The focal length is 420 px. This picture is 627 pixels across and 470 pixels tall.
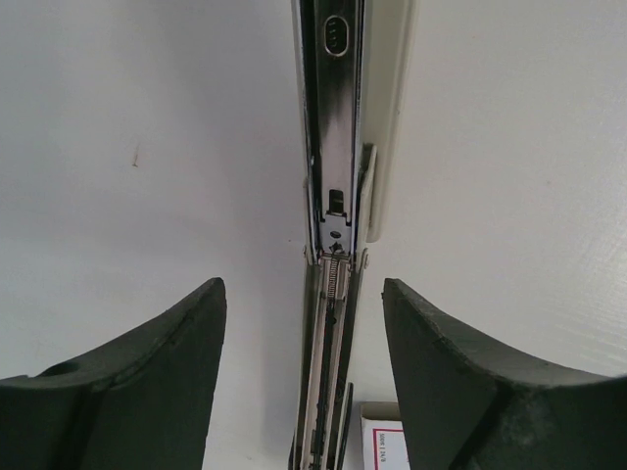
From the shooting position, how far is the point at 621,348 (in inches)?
7.56

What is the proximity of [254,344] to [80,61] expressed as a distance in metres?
0.16

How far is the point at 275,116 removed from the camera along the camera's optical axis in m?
0.18

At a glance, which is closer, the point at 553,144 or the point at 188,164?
the point at 553,144

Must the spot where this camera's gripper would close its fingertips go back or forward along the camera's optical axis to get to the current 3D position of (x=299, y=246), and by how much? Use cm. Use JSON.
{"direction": "forward", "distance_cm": 5.3}

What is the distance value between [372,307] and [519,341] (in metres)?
0.07

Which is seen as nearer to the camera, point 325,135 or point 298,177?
point 325,135

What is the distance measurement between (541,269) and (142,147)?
19.1 centimetres

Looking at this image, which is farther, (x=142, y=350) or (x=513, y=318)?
(x=513, y=318)

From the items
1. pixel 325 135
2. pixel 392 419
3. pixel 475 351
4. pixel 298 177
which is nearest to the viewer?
pixel 475 351

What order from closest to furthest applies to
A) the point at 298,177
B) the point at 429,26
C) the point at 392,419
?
the point at 429,26
the point at 298,177
the point at 392,419

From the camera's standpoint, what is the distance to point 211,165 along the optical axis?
0.20 m

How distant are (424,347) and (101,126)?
180 millimetres

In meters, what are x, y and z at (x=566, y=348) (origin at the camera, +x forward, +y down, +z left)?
(0.196, 0.053, -0.118)

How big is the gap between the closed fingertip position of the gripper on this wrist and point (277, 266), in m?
0.06

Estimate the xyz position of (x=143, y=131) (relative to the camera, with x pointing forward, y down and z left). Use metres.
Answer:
(0.196, -0.048, 0.079)

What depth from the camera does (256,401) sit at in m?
0.24

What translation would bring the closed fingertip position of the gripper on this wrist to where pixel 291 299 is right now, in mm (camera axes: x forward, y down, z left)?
(63, 14, 8)

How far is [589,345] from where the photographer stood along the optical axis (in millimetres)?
194

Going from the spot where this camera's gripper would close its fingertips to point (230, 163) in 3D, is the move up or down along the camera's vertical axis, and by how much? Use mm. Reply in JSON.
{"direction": "up", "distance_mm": 52}

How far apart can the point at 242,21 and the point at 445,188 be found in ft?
0.36

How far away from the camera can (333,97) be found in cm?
11.7

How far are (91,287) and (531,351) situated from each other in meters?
0.23

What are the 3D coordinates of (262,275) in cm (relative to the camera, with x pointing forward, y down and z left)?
(21.1, 2.0, 2.6)

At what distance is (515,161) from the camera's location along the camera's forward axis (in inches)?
6.82

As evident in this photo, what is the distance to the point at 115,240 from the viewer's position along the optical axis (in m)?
0.22

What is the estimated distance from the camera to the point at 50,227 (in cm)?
22.4
